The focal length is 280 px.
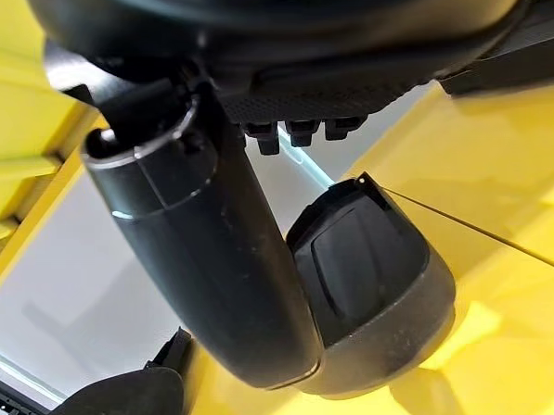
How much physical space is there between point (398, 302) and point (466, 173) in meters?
0.149

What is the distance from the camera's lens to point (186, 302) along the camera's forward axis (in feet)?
0.219

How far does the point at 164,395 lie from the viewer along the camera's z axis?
286 millimetres

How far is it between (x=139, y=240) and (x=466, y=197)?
9.25 inches

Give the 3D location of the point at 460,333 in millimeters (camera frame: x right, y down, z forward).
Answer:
(95, 66, 145)

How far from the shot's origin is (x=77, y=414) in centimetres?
23.8

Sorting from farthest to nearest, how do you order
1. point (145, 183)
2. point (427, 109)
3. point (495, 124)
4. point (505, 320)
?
point (427, 109)
point (495, 124)
point (505, 320)
point (145, 183)

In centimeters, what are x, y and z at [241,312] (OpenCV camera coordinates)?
(-0.9, 2.6, 6.9)

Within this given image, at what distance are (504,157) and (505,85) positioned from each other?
119 mm

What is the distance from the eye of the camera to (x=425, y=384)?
0.139 metres

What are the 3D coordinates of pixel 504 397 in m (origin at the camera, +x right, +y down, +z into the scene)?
(0.093, 0.078, 0.112)

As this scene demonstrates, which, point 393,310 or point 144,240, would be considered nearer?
point 144,240

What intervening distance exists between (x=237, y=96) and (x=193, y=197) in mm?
24

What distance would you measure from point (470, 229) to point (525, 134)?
9.4 cm

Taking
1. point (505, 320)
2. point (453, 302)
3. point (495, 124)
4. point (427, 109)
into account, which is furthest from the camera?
point (427, 109)

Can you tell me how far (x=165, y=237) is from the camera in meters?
0.058

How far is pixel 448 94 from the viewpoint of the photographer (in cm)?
37.7

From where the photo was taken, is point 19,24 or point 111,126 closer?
point 111,126

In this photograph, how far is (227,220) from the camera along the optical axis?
0.060 m

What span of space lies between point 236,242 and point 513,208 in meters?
0.194

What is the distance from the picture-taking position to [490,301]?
0.146m

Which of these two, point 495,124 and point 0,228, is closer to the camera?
point 495,124

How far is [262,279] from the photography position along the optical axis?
6.8 centimetres
